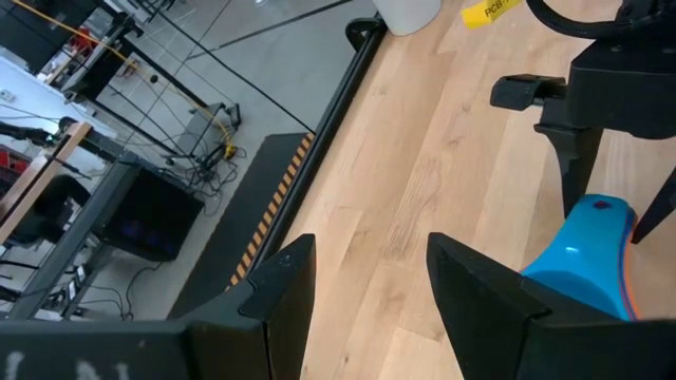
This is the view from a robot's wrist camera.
(1) If I'm looking through this camera, how far away is the point at (214, 236)? I need it in metres.
Solution: The range from the camera to the point at (214, 236) is 2.12 metres.
(2) The point at (151, 111) or the point at (616, 97): which one is nearer the camera?
Solution: Looking at the point at (151, 111) and the point at (616, 97), the camera sits closer to the point at (616, 97).
(3) Tell me the distance between the camera and the point at (133, 26). I need it in metres.
Solution: The point at (133, 26) has a depth from the camera of 2.28 metres.
(4) Kindly provide the distance between the point at (625, 134) and the point at (616, 97). I need it in metres.
Solution: A straight line from the point at (625, 134) to the point at (616, 97) would be 0.19 metres long.
(5) Distance between the point at (98, 16) and the point at (613, 222) please
I need it in metres.
Solution: Measured point to point, the point at (98, 16) and the point at (613, 222) are 2.93 metres apart.
(6) What's the camera depth reading for the point at (613, 222)? I need it in metres.
Solution: The range from the camera to the point at (613, 222) is 0.23 metres.
(7) Out of the point at (98, 16) and the point at (625, 134), which is closer in?
Solution: Comparing the point at (98, 16) and the point at (625, 134), the smaller distance from the camera belongs to the point at (625, 134).
(8) How far apart, point to point, are the point at (151, 111) and the point at (214, 236)? I need it in metres.
Solution: The direct distance between the point at (151, 111) and the point at (214, 236) works out to 1.62 metres.
